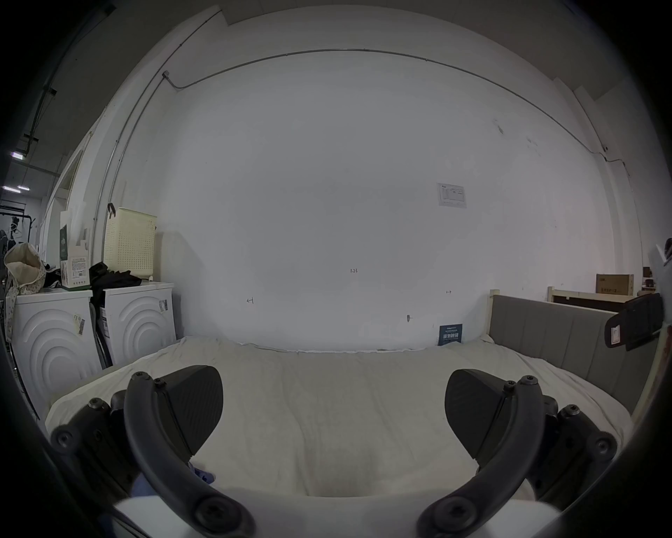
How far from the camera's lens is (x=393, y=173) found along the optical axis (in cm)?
114.8

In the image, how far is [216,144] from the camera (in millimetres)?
1197

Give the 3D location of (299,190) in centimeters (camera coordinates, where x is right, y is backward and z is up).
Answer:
(-22.8, -116.9, 49.9)

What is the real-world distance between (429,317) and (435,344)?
193 mm

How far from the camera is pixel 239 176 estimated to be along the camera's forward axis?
1.19 m

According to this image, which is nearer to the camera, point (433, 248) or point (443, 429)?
point (443, 429)

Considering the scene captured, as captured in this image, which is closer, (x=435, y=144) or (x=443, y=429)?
(x=443, y=429)

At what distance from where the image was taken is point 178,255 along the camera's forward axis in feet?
3.96

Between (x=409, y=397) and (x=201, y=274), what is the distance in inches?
55.68

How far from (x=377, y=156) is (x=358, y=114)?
40.2 cm

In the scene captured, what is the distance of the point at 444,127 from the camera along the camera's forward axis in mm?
1129

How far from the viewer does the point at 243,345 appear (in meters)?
1.02

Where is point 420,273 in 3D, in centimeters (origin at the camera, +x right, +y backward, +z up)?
(51.0, -114.1, -2.0)

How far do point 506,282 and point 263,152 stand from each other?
1.98m

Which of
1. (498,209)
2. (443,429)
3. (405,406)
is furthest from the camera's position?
(498,209)

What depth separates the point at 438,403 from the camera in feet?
1.71

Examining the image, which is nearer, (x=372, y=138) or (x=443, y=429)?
(x=443, y=429)

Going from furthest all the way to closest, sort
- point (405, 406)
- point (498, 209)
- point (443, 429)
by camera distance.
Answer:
point (498, 209) > point (405, 406) > point (443, 429)

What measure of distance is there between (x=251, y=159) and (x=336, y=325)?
1.26 m

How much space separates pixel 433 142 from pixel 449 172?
0.26m

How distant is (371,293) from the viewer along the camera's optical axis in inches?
45.21

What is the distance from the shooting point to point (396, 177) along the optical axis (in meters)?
1.15

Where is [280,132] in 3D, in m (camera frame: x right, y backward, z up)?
(-0.397, -1.174, 0.986)
